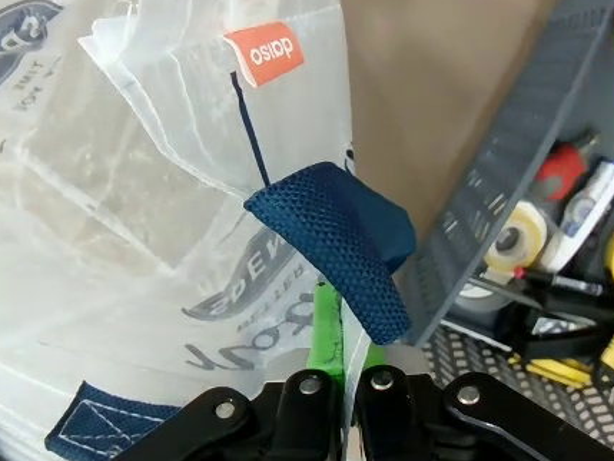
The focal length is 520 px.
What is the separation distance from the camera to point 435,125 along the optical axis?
0.371 m

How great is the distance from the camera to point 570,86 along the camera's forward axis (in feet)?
0.772

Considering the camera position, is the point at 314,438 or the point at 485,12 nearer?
the point at 314,438

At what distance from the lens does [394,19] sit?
0.346 metres

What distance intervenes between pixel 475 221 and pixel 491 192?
0.063 feet

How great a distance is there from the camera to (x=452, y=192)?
381mm

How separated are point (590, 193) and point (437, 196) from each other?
12.3cm

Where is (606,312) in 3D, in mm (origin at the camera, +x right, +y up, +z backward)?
(245, -70, -374)

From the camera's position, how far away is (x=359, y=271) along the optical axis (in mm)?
123

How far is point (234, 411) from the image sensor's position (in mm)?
102

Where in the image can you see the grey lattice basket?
(535, 118)

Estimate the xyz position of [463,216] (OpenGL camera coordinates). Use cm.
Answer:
(9.9, 0.8, -31.9)

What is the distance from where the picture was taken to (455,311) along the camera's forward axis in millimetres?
406

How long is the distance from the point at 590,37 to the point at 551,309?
22.0 cm

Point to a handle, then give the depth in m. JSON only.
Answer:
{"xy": [335, 238], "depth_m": 0.121}

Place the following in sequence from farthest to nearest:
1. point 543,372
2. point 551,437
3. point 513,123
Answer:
1. point 543,372
2. point 513,123
3. point 551,437

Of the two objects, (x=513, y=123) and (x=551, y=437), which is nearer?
(x=551, y=437)

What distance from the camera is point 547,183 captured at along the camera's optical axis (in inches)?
14.33

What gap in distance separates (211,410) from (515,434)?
0.202ft
